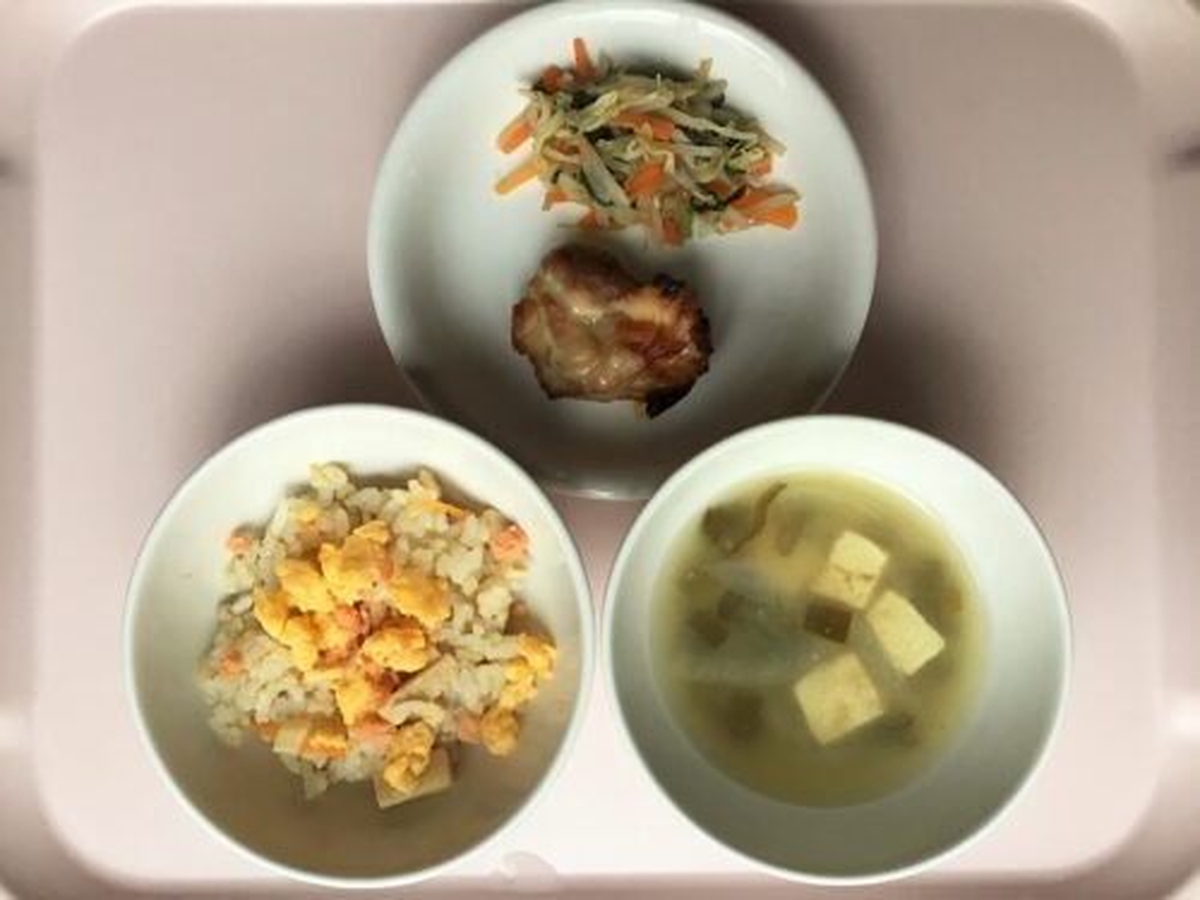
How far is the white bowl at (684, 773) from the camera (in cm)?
31.9
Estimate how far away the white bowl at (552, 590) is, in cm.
31.7
